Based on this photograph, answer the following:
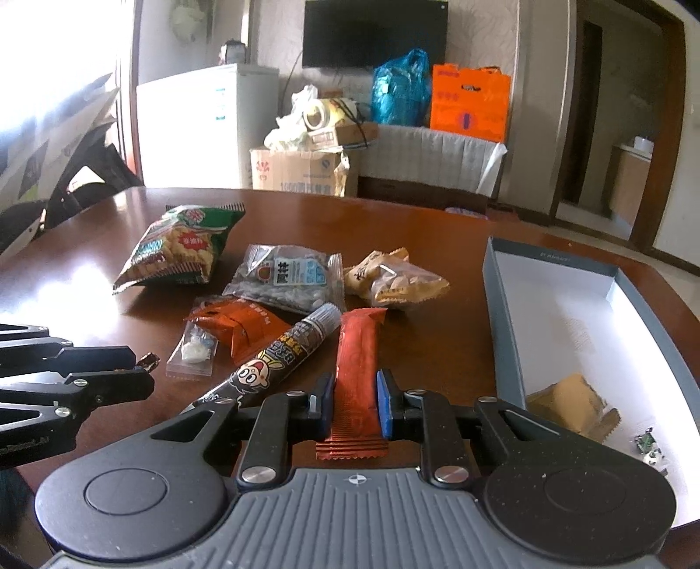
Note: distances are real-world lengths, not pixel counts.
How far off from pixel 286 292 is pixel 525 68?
2157 millimetres

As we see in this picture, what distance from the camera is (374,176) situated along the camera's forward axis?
5.699 ft

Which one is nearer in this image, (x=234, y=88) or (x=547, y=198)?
(x=234, y=88)

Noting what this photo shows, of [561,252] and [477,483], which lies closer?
[477,483]

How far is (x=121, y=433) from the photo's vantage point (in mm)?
150

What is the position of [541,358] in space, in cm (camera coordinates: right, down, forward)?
(14.3, 4.7, 22.2)

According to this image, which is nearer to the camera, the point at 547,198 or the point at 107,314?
the point at 107,314

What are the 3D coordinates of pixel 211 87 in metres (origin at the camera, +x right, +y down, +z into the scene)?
(-0.820, -1.181, 1.409)

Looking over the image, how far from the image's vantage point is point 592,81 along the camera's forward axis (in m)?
2.081

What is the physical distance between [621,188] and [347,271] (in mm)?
3412

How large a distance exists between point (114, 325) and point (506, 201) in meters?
2.221

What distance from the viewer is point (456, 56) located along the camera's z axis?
1.565m

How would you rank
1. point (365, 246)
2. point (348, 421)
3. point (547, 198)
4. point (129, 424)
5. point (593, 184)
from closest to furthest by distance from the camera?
point (348, 421) → point (129, 424) → point (365, 246) → point (547, 198) → point (593, 184)

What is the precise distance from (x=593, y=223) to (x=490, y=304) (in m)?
2.837

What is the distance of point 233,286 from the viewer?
0.249m

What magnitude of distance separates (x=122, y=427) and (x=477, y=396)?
0.231 meters

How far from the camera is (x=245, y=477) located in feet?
0.177

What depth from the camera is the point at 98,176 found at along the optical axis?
3.130 ft

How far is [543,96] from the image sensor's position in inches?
59.37

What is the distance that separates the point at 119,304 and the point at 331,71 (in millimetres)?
2178

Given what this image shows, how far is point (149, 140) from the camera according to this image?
166.4cm

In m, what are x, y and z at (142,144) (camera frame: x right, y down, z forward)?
(-1.477, -1.058, 1.687)

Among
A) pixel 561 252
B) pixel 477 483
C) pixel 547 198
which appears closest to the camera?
pixel 477 483
